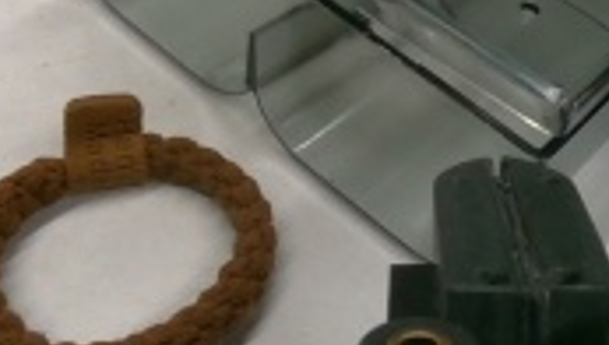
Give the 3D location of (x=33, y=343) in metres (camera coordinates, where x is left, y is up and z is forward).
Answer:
(0.042, -0.027, 0.126)

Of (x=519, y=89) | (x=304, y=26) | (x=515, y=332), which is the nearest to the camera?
(x=515, y=332)

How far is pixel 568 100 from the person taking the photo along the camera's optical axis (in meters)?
0.102

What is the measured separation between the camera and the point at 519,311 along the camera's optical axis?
7.4cm

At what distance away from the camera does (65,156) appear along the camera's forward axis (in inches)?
5.79

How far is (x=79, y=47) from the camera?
17.7 cm

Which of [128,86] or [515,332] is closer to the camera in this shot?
[515,332]

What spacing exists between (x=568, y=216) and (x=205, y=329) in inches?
2.62

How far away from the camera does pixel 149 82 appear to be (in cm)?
17.2

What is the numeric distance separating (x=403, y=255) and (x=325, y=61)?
4.1 cm

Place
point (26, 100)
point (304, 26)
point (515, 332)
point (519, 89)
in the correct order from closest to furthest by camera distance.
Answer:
point (515, 332) → point (519, 89) → point (304, 26) → point (26, 100)

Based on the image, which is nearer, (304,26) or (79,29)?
(304,26)

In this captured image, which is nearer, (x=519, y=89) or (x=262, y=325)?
(x=519, y=89)

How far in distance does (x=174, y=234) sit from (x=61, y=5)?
0.225ft

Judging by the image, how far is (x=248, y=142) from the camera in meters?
0.164

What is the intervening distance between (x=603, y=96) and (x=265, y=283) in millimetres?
67

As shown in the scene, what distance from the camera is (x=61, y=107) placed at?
0.543 ft

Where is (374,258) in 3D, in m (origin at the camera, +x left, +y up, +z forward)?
(-0.014, -0.017, 0.148)

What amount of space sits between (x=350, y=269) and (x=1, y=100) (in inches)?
3.11

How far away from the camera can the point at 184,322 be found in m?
0.129

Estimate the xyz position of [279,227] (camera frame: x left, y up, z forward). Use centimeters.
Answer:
(0.4, -1.1, 15.1)

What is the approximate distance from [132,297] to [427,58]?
6.7cm

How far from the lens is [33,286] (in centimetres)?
13.9
